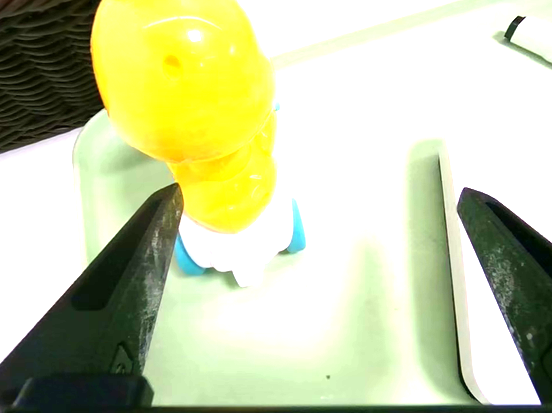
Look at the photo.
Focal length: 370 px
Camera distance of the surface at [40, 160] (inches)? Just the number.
9.0

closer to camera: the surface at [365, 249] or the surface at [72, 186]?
surface at [365, 249]

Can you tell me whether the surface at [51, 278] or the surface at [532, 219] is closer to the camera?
surface at [532, 219]

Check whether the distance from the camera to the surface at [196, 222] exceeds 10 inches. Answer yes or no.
no

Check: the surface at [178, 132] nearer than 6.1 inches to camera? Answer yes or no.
yes

